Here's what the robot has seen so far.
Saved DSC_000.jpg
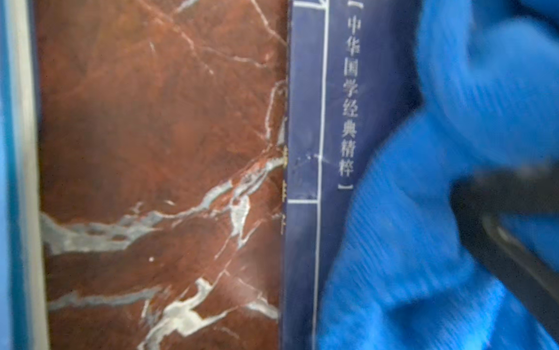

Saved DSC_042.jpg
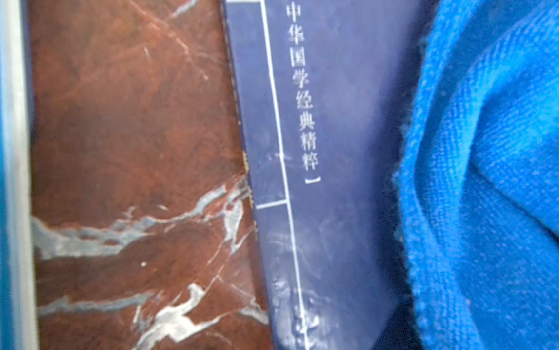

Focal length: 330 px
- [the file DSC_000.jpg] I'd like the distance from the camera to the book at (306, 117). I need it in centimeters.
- Roughly 9.8cm from the viewpoint.
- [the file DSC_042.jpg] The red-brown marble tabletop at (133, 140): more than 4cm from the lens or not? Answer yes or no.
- yes
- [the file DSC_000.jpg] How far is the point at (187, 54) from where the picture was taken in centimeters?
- Roughly 9.0cm.
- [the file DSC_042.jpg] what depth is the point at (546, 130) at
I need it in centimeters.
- The camera is 9.3cm from the point at (546, 130).
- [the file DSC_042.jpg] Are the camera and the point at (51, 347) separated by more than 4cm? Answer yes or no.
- yes
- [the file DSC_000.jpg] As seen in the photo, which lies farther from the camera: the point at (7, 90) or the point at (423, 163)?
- The point at (423, 163) is farther.
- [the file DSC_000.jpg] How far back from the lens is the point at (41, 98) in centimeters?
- Somewhere near 8.0cm.
